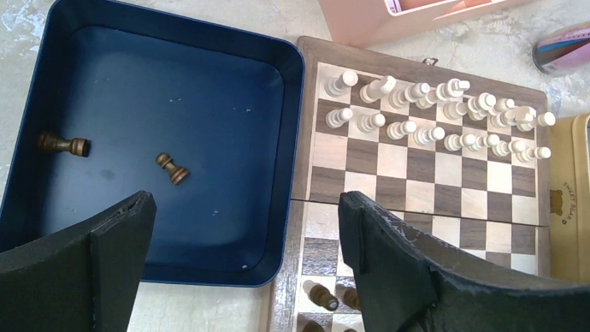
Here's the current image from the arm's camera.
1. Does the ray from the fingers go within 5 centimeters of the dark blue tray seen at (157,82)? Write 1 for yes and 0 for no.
0
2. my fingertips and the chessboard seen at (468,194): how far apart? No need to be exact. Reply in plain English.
About 28 centimeters straight-line.
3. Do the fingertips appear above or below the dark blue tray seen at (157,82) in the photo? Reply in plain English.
The fingertips appear below the dark blue tray seen at (157,82) in the photo.
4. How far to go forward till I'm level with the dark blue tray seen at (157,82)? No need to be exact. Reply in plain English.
The dark blue tray seen at (157,82) is 16 centimeters ahead.
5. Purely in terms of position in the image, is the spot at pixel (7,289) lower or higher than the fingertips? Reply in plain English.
In the image, the spot at pixel (7,289) appears lower than the fingertips.
